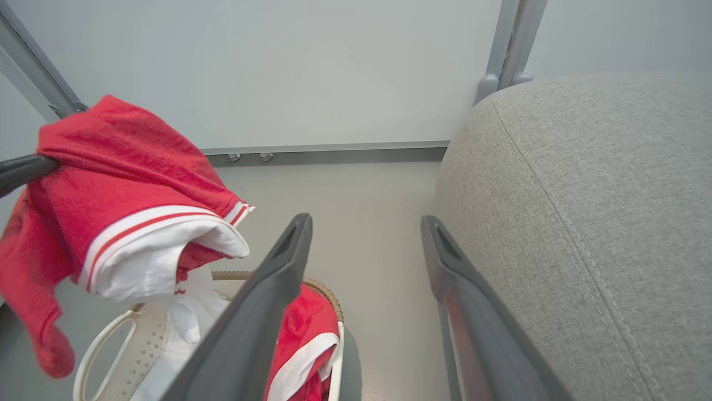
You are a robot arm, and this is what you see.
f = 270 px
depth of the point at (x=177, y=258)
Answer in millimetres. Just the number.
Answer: 174
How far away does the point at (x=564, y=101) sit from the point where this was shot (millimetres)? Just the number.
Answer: 260
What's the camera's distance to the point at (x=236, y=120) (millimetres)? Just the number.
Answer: 661
